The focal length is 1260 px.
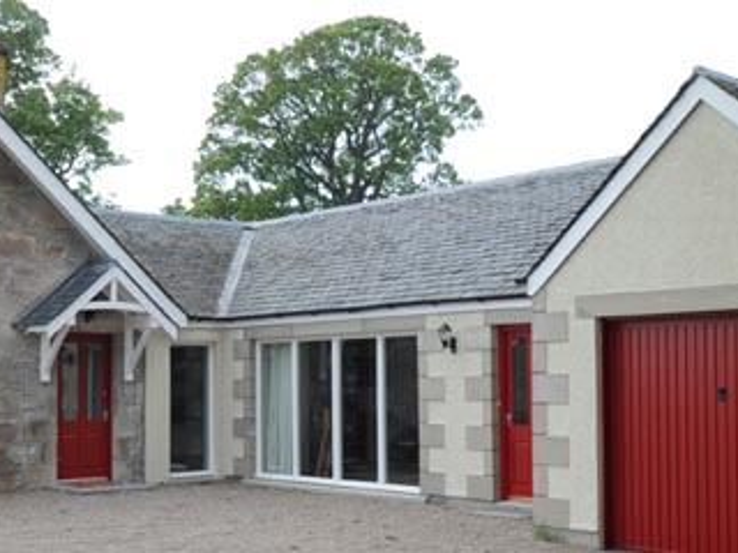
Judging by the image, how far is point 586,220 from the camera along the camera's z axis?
11.5 meters

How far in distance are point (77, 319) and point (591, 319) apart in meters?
8.32

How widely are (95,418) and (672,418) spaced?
31.5 ft

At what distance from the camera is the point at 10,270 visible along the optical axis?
55.6ft

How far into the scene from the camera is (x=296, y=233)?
20.8 metres

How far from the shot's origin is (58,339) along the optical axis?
16.7 m

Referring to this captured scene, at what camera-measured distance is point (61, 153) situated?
33.2 metres

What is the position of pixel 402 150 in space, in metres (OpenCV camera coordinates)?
(1.07, -4.05, 40.56)

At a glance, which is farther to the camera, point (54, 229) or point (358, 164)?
point (358, 164)

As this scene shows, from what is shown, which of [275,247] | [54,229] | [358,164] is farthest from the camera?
[358,164]

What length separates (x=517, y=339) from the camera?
49.1 ft

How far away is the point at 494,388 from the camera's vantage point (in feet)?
49.1

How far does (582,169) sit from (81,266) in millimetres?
7060

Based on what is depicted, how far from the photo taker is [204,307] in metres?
18.9

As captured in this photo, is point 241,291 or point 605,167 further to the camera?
point 241,291

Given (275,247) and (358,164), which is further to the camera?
(358,164)

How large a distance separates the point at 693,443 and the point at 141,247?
11.5m

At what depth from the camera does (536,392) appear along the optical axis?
39.1 feet

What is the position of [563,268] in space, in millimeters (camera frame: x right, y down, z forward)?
(1824, -76, 11800)

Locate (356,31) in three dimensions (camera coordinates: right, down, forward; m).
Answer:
(-0.42, -7.99, 40.97)

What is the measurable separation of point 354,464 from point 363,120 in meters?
25.1

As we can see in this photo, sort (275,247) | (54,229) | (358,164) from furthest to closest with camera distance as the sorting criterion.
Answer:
(358,164), (275,247), (54,229)

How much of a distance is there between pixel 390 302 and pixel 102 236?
14.0 feet
